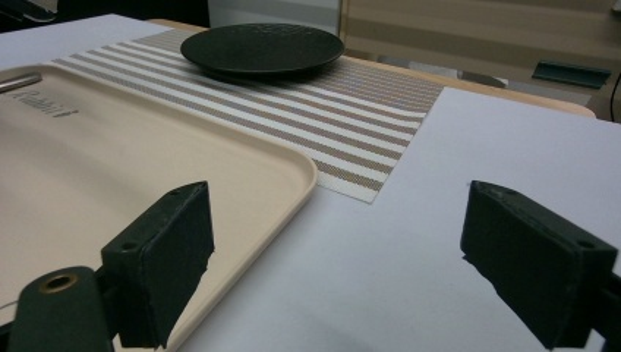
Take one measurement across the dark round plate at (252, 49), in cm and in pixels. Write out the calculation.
Actual size ≈ 20.1 cm
Edge pixels: (180, 49), (343, 49)
Size in pixels = 343 − 180 = 163 px
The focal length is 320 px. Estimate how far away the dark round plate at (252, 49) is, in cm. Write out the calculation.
Depth = focal length × actual size / size in pixels = 320 × 20.1 / 163 = 39.5 cm
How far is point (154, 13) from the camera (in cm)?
114.1
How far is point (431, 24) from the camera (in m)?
1.24
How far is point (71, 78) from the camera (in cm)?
34.3
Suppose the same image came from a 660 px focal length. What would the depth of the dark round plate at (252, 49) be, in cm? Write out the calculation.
Depth = focal length × actual size / size in pixels = 660 × 20.1 / 163 = 81.4 cm
